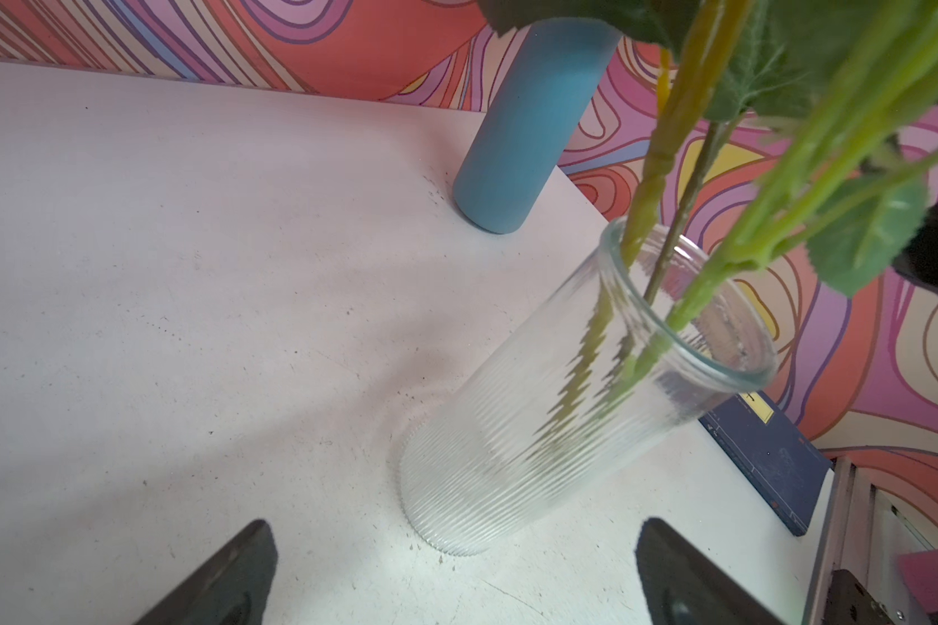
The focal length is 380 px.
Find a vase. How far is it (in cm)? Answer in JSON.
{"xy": [543, 96], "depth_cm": 34.5}
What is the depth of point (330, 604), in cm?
20.1
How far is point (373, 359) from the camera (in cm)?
29.4
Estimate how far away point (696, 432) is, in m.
0.409
